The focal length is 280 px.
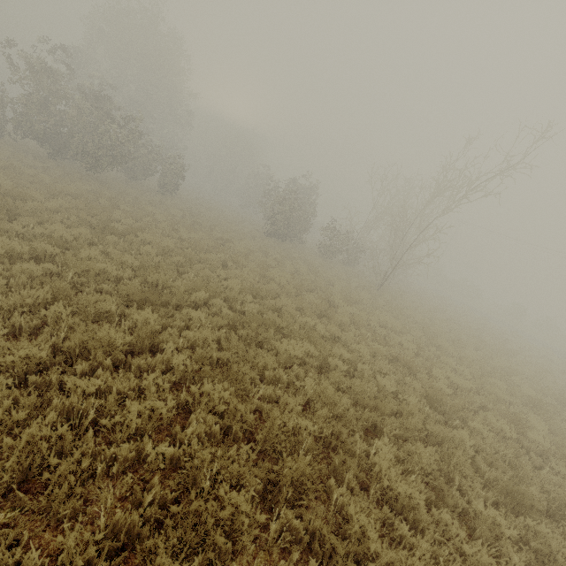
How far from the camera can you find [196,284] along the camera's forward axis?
8688mm

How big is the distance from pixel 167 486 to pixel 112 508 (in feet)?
2.01

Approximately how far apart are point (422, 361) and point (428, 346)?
2931 mm

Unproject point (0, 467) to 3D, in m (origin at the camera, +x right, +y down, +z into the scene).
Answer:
(-2.84, 1.85, 2.84)

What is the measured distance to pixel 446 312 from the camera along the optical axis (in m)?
22.9

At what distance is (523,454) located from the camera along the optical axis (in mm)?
7512

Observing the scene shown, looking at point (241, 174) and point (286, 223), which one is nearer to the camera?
point (286, 223)

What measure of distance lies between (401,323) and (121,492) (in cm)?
1334

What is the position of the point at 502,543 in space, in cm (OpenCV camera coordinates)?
(328, 388, 422)

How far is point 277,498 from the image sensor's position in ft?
12.0

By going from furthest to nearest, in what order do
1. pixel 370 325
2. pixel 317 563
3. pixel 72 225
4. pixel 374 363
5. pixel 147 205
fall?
pixel 147 205 → pixel 370 325 → pixel 72 225 → pixel 374 363 → pixel 317 563

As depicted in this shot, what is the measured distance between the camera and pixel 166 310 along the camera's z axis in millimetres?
7348

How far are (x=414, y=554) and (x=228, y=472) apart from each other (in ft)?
8.78

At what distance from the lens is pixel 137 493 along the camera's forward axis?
10.6 ft

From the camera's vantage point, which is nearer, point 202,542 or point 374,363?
point 202,542

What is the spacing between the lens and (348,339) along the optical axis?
9.52 meters

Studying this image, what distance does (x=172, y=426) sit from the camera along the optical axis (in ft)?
14.1

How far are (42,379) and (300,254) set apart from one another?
65.4 feet

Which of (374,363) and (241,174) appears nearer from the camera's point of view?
(374,363)

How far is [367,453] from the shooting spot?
523 centimetres

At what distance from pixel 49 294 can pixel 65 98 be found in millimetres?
23019

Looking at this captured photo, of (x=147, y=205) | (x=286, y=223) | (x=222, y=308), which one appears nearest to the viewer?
(x=222, y=308)

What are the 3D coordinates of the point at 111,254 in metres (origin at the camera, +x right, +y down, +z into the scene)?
(-5.42, -0.91, 8.96)
